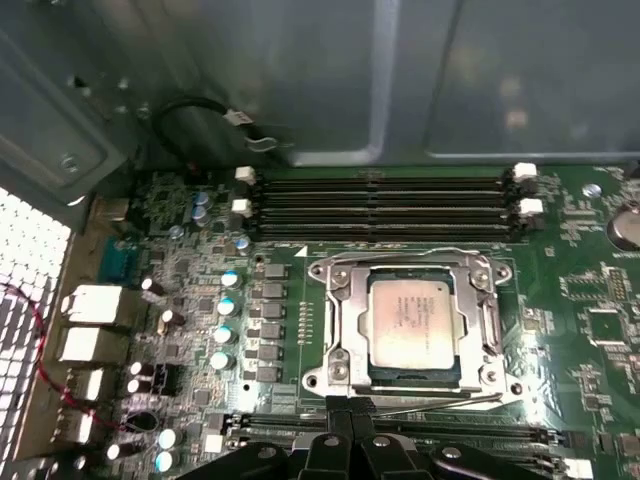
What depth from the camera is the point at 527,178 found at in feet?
0.66

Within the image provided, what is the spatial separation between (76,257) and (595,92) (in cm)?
25.0

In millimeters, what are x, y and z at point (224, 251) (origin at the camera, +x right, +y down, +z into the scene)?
(-53, 3, 218)

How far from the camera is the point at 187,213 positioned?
22.9 centimetres

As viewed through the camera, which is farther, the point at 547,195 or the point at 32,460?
the point at 547,195

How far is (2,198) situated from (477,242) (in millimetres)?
214

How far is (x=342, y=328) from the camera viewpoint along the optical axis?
192 millimetres

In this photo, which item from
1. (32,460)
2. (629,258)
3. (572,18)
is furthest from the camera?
(629,258)

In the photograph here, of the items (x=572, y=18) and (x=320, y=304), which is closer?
(x=572, y=18)

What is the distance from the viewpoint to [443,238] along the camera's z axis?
20.7 centimetres

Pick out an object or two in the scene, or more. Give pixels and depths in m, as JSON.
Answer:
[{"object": "cpu cover", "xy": [340, 325], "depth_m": 0.193}]

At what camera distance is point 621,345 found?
7.20 inches

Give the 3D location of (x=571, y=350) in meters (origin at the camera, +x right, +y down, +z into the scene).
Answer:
(0.118, 0.049, 0.184)

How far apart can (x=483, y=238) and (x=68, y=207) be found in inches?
8.11

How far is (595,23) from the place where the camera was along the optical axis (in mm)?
139

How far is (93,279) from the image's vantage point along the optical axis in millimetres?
201

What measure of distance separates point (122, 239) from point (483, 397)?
8.04 inches

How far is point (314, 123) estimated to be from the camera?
0.665 feet
